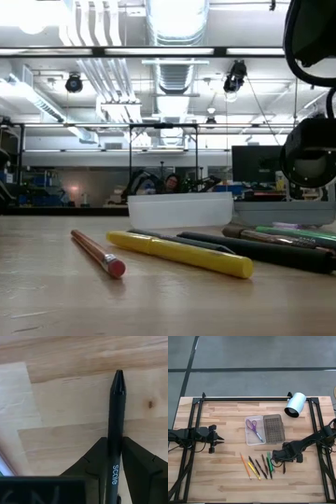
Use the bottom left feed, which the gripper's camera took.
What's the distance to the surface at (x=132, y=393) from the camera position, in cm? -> Approx. 9.1 cm
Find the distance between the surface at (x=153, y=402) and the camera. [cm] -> Approx. 9.2 cm
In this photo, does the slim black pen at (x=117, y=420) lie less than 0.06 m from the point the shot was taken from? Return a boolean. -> False
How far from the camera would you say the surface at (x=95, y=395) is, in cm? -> Approx. 9.6 cm
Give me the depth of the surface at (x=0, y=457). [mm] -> Approx. 121 mm
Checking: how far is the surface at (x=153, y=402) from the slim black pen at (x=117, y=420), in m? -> Approx. 0.026 m
